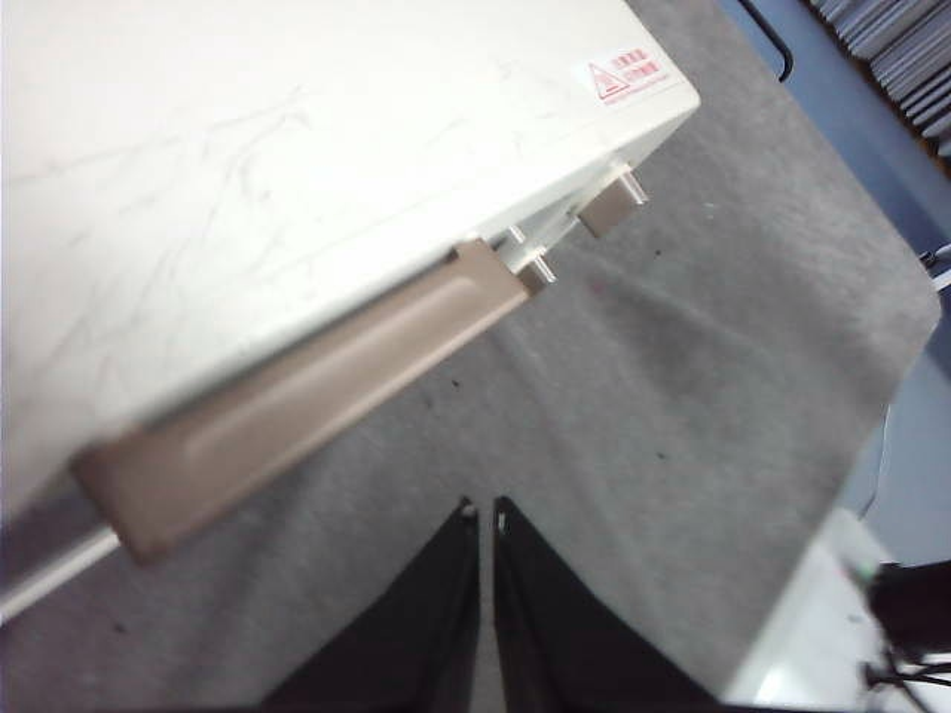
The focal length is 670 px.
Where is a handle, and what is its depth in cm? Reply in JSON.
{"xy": [299, 401], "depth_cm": 17.2}
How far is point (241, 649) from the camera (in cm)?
31.3
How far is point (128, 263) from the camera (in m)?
0.15
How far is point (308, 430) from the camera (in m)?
0.17
